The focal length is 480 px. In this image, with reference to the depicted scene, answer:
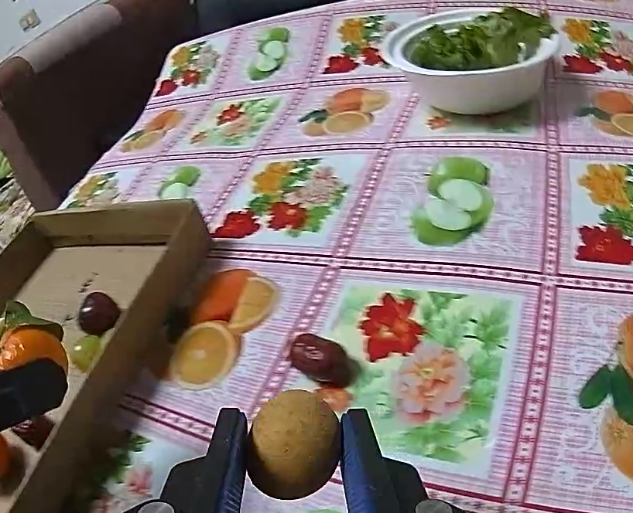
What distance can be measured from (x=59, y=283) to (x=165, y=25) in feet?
5.298

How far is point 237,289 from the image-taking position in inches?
11.38

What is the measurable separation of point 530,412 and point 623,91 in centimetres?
31.5

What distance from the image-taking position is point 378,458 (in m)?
0.090

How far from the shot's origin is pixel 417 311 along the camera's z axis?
0.236 metres

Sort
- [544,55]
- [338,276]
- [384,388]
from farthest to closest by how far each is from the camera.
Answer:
[544,55] > [338,276] > [384,388]

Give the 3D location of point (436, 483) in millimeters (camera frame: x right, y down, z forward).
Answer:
(48, 87, 167)

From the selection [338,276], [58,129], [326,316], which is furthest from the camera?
[58,129]

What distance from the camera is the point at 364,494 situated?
0.263 feet

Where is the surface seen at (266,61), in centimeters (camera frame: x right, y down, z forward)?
(-5.6, -23.0, 52.5)

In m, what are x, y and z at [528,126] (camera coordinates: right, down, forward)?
(0.158, -0.100, 0.324)

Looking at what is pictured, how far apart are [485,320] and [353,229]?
110 mm

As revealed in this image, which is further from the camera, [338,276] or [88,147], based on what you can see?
[88,147]

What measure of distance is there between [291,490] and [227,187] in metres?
0.311

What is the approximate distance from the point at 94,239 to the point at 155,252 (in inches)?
2.87

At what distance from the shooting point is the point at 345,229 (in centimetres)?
30.1

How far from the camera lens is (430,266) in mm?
256

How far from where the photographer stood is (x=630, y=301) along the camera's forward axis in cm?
19.6

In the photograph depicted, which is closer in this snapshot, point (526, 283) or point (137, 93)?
point (526, 283)

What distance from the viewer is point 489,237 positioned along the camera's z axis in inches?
10.09

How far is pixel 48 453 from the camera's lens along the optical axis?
7.18 inches

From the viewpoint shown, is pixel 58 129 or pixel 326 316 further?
pixel 58 129

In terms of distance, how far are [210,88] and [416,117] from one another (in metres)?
0.280
